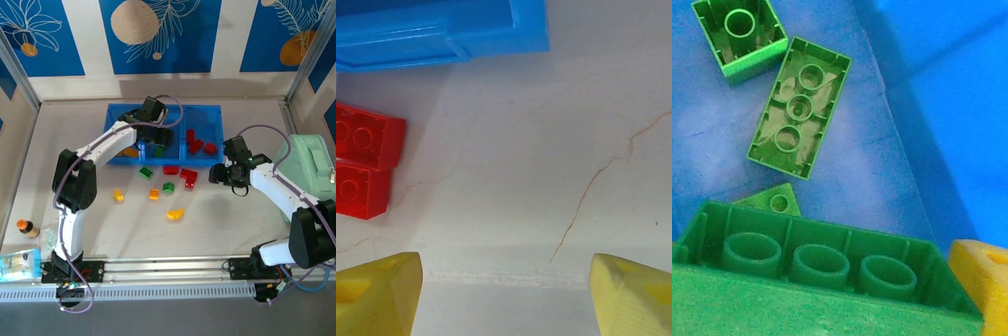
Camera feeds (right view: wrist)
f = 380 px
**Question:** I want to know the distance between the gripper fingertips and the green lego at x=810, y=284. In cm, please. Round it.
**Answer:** 2 centimeters.

